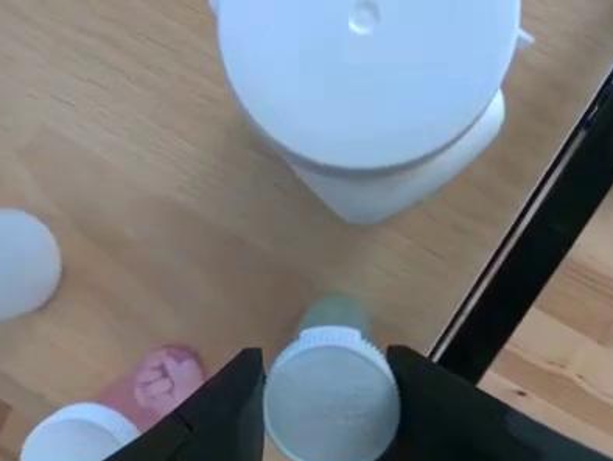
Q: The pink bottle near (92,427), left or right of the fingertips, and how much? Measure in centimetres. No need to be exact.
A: Left 5 centimeters.
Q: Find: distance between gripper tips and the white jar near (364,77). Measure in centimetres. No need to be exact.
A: 6 centimeters.
